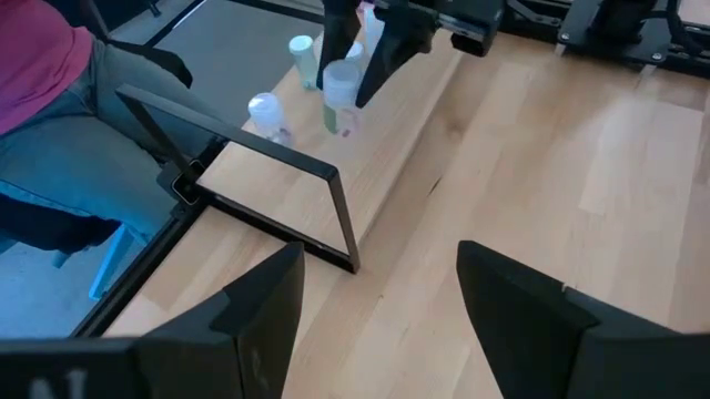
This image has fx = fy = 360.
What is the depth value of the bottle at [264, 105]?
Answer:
36.2 cm.
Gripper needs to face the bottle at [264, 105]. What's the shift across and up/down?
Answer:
10.6 cm to the left; 1.7 cm up.
